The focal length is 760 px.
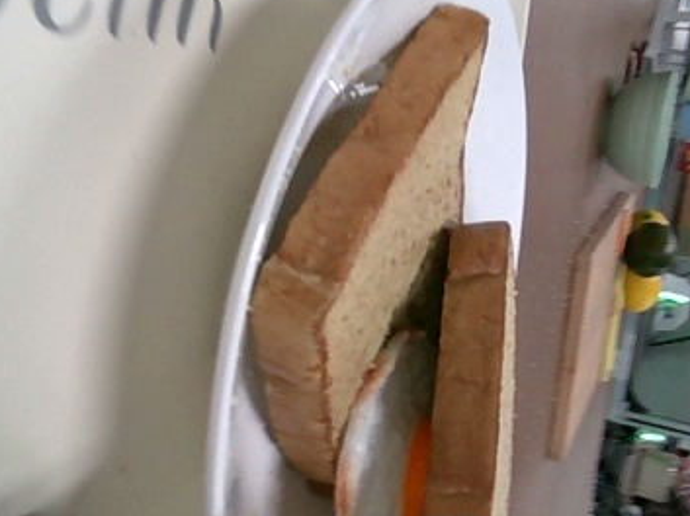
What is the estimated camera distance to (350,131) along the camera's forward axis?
193mm

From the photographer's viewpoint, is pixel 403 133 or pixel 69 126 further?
pixel 403 133

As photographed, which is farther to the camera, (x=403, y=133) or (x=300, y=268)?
(x=403, y=133)

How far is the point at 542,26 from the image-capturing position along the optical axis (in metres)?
0.472

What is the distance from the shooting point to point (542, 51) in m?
0.482

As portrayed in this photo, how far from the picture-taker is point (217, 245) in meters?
0.193

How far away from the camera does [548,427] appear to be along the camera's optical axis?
75.2 cm

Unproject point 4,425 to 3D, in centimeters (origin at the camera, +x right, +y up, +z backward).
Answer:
(-6.4, -3.1, -13.9)

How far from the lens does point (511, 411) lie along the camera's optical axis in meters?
0.266

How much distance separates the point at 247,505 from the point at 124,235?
0.086 m

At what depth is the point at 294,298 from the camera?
0.539 feet

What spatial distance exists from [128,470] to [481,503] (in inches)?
3.88

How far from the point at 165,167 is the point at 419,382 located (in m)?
0.111

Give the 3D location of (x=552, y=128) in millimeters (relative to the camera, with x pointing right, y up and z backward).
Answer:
(148, 94, -553)

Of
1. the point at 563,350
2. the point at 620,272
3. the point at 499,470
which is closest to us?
the point at 499,470

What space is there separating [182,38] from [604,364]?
0.919 metres

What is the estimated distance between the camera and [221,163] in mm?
189

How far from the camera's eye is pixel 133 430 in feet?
0.571

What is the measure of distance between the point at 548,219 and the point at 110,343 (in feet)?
1.571

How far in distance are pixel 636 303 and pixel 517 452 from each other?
21.44 inches

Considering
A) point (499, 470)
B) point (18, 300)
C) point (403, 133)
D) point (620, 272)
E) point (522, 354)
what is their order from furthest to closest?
1. point (620, 272)
2. point (522, 354)
3. point (499, 470)
4. point (403, 133)
5. point (18, 300)

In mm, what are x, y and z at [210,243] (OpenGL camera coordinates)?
(-34, 4, -190)

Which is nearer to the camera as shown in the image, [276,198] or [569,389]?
[276,198]
